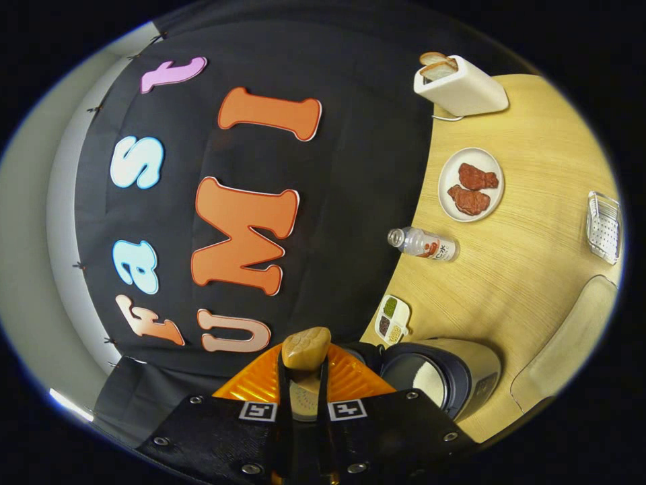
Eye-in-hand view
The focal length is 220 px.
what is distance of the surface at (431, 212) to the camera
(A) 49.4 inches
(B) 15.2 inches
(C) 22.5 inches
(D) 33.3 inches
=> C
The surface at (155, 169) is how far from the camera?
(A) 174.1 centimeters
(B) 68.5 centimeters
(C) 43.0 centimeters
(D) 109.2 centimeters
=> C
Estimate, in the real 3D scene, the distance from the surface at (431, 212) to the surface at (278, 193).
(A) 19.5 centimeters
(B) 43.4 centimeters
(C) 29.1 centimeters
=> B
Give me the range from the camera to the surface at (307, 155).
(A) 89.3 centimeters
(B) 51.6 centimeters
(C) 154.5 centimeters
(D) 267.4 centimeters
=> B
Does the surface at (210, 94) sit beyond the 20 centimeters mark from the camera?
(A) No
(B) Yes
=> B
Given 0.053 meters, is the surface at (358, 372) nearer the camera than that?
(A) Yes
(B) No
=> B
